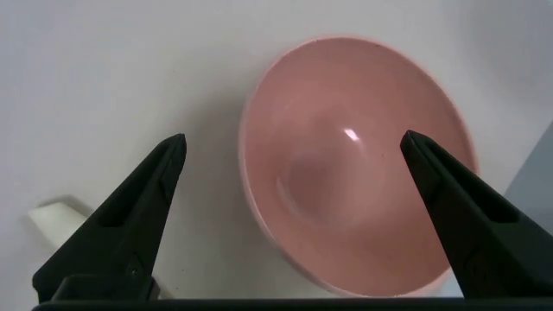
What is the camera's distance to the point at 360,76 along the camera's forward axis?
199 mm

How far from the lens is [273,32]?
0.268 m

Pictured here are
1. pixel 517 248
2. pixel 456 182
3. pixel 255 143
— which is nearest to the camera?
pixel 517 248

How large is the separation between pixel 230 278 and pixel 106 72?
18.1cm

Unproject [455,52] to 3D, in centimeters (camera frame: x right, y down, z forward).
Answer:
(21.1, -12.3, 32.7)

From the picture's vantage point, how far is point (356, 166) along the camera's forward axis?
0.227m

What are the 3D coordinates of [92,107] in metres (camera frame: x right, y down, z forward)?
(-0.135, -0.037, 0.207)

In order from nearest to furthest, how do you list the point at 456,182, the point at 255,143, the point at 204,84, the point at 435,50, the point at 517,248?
the point at 517,248 → the point at 456,182 → the point at 255,143 → the point at 204,84 → the point at 435,50

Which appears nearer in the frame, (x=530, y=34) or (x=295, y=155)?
(x=295, y=155)

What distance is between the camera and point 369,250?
185 mm

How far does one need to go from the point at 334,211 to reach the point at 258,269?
2.82 inches

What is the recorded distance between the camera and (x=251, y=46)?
25.6cm

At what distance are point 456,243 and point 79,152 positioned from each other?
0.225 metres

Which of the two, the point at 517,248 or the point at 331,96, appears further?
the point at 331,96

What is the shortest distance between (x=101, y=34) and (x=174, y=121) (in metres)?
0.094

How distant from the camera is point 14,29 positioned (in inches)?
8.31

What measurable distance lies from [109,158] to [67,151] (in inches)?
1.06

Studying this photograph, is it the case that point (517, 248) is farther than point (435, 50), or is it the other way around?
point (435, 50)

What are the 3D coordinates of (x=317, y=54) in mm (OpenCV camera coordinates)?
(28, -68, 186)

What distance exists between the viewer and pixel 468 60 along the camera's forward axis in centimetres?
32.8

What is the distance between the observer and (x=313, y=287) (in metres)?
0.207

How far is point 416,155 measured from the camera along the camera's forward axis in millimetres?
114

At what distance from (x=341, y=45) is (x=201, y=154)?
126 mm
